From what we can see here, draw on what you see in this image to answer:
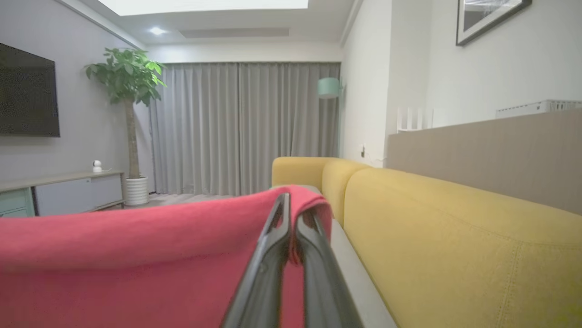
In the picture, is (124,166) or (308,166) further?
(124,166)

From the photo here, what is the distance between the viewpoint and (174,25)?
9.711 ft

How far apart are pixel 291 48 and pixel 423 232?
11.544 feet

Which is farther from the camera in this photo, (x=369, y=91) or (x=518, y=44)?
(x=369, y=91)

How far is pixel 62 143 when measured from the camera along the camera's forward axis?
2151mm

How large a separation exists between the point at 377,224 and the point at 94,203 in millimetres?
2665

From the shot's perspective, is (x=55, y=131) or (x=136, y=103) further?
(x=136, y=103)

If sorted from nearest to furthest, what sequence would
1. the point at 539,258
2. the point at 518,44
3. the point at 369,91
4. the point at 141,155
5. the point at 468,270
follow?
the point at 539,258
the point at 468,270
the point at 518,44
the point at 369,91
the point at 141,155

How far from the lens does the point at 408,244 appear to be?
0.59 meters

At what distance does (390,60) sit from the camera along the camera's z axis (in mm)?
1513

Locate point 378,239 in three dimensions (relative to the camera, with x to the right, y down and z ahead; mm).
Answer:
(315, 206, 803)

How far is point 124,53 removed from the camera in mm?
2631

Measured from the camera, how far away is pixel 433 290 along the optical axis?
468mm

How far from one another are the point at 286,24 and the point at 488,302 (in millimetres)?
3459

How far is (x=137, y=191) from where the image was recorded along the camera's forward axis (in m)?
2.89

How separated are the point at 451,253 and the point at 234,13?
3312 millimetres

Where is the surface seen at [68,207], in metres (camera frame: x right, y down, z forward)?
(-1.976, 0.222, 1.909)

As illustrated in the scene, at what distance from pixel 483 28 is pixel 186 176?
380.7 cm

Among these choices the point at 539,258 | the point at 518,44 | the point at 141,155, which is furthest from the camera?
the point at 141,155

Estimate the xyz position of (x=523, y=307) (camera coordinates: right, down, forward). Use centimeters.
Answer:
(35.0, 18.9, 31.7)

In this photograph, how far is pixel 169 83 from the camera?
3.48m

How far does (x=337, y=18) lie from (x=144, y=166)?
341.1cm

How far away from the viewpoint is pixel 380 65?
1.68m
